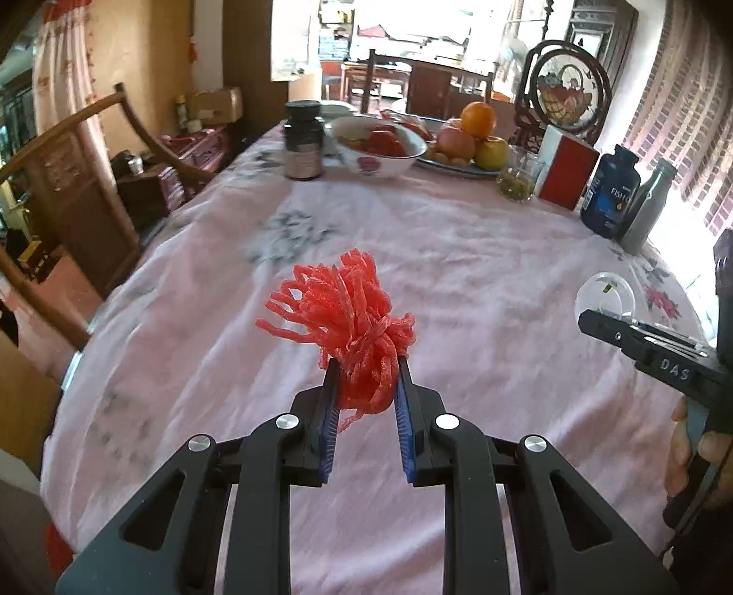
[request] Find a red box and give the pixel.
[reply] (565, 174)
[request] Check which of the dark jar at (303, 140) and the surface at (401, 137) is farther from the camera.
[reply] surface at (401, 137)
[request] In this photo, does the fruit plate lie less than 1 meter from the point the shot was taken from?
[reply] yes
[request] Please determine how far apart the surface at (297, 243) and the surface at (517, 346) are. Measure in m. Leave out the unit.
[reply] 0.240
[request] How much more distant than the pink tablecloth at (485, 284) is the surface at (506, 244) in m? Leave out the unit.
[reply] 0.052
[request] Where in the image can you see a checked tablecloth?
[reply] not visible
